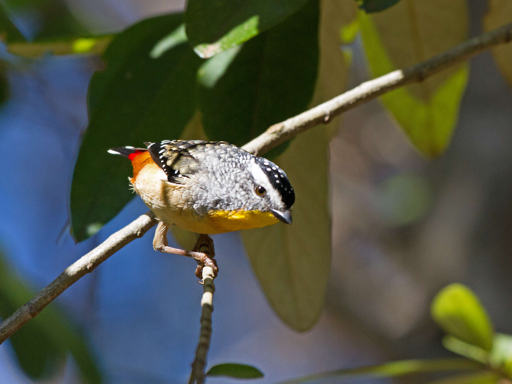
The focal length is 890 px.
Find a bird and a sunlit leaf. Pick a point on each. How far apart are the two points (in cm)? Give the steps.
Bird: pixel (207, 190), depth ≈ 31.7 cm
Sunlit leaf: pixel (307, 171), depth ≈ 38.9 cm
Difference across the image ≈ 4.1 cm
Depth difference = 38.9 − 31.7 = 7.2 cm
Total distance = √(difference across the image² + depth difference²) = √(4.1² + 7.2²) = 8.3 cm
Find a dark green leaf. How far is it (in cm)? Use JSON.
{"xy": [128, 116], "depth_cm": 37.7}
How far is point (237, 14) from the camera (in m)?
0.33
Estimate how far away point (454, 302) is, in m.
0.42
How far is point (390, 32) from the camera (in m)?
0.42
